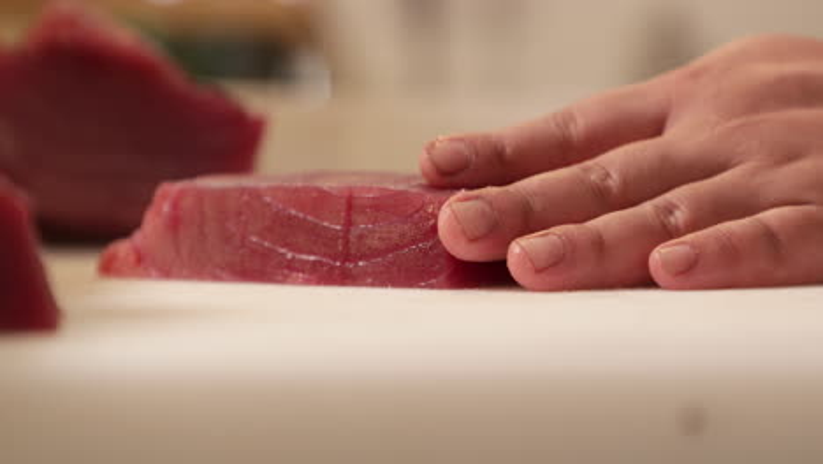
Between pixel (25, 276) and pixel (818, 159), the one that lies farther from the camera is pixel (818, 159).
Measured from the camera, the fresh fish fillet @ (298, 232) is 465 millimetres away.
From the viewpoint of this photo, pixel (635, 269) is 438 millimetres away.
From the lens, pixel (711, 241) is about 430 millimetres away.
